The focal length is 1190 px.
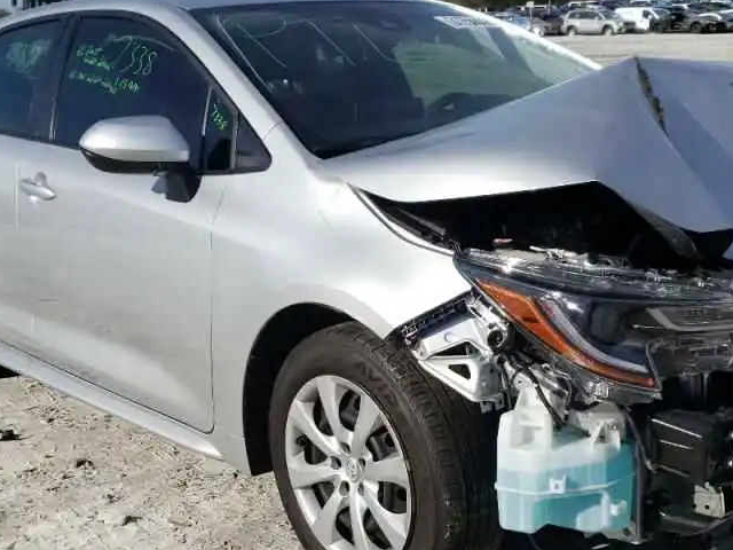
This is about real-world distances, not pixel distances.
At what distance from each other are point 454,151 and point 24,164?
81.4 inches

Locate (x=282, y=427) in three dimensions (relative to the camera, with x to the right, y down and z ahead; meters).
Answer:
(-0.25, 0.45, 3.52)

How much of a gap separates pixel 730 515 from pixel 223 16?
2.41 metres

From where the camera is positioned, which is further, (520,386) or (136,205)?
(136,205)

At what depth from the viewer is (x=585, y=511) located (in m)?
2.97

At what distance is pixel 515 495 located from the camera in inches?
116

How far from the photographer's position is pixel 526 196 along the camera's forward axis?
331 cm

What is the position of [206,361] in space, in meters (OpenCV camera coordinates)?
(-0.51, 0.27, 3.76)

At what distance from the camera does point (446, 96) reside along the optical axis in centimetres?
412

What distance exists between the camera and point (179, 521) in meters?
4.09

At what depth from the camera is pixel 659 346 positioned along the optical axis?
9.68 feet

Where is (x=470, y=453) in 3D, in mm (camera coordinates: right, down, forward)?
(268, 461, 3060)

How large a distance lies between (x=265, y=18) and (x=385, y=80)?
1.71 feet

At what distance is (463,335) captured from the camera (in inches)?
118

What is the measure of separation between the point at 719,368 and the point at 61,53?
9.48 ft

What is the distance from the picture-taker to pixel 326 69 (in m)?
4.02

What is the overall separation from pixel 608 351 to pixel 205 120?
1.62 meters

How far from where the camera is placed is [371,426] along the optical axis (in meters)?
3.24

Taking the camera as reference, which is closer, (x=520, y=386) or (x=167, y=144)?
(x=520, y=386)

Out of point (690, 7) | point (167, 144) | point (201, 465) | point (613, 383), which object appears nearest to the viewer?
point (613, 383)

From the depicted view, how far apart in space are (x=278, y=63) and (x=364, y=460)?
142cm

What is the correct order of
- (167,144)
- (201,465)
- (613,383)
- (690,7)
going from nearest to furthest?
1. (613,383)
2. (167,144)
3. (201,465)
4. (690,7)

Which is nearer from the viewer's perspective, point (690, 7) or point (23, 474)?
point (23, 474)
